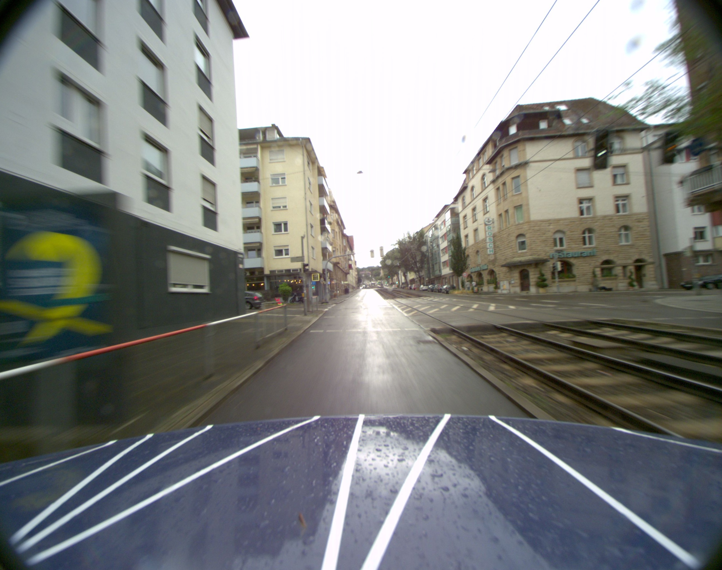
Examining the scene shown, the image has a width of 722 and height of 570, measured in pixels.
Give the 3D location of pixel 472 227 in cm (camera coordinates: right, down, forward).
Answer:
(1723, -947, 3986)

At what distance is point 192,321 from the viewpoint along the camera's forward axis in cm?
927

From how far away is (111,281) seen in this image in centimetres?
277

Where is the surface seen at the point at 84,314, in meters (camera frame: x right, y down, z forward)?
(-2.89, 0.28, 2.64)

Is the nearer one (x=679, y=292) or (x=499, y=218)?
(x=679, y=292)

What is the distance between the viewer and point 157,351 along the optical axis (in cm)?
313

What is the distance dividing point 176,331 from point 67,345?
665 cm

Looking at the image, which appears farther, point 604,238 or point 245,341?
point 604,238

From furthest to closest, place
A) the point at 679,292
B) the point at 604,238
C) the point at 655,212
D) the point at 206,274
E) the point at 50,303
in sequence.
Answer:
the point at 655,212, the point at 604,238, the point at 679,292, the point at 206,274, the point at 50,303

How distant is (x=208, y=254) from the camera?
1043 cm

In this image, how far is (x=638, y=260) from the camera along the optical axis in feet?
89.9

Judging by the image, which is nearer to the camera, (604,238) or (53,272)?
(53,272)

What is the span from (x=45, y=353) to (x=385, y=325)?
7.29 metres

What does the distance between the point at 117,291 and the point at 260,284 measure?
105 feet

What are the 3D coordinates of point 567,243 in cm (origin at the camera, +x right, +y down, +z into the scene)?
(2206, -472, 2723)

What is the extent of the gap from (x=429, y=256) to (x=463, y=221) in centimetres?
2632

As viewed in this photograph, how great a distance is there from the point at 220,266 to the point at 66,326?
30.2 ft

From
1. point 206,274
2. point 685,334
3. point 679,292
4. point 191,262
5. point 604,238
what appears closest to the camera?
point 685,334

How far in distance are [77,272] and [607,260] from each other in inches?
1505

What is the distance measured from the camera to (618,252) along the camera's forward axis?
26916 mm

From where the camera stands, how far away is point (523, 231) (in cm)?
2815

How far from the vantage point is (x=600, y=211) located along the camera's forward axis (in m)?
27.1

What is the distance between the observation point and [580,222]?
27.1 meters
